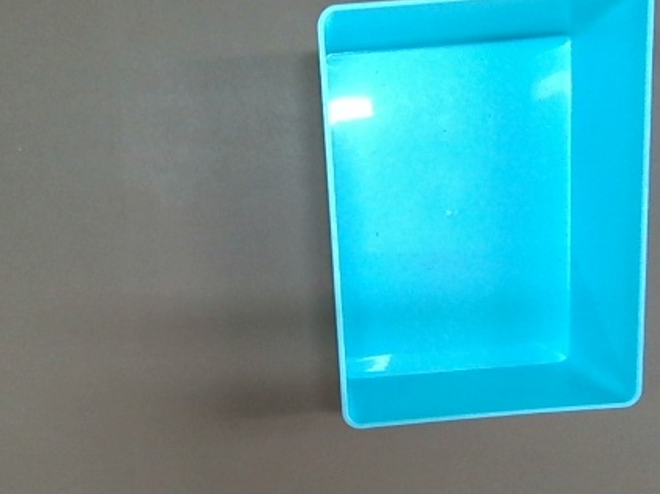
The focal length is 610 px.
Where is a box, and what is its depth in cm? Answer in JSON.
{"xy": [610, 196], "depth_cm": 49.8}
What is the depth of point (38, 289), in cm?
56.6
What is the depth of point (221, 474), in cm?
59.6
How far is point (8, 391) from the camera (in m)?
0.58
